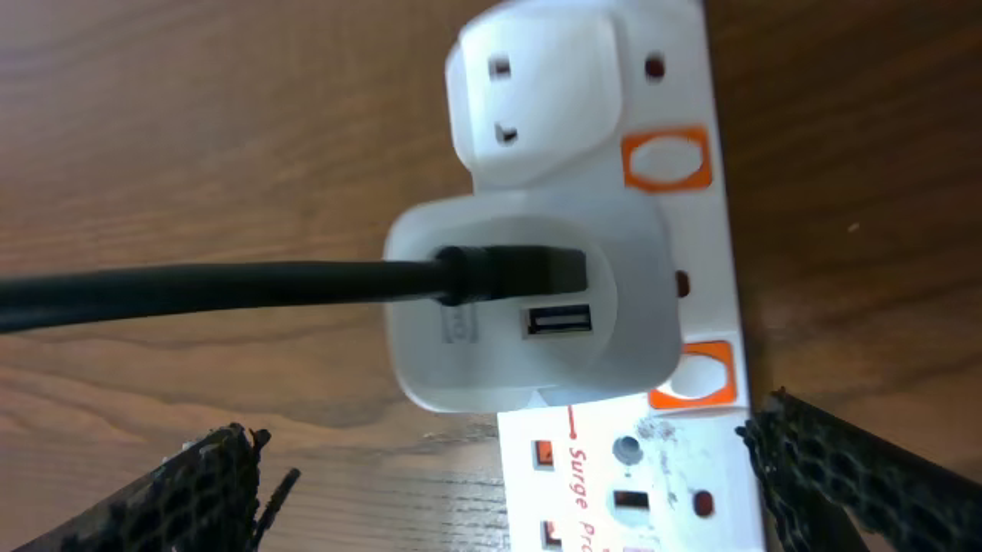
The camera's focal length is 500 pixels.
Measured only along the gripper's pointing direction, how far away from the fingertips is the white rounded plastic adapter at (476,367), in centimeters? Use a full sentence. The approach depth from the fingertips to the white rounded plastic adapter at (476,367) is about 2.0 cm.
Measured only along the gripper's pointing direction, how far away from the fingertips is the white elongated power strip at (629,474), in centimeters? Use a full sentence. The approach depth from the fingertips to the white elongated power strip at (629,474) is about 2.4 cm.
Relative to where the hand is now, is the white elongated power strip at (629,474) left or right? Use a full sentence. Aligning the TCP with the white elongated power strip at (629,474) requires a shift to the right.
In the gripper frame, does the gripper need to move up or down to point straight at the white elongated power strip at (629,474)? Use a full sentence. In the gripper's own frame, pointing straight at the white elongated power strip at (629,474) requires the gripper to move down.
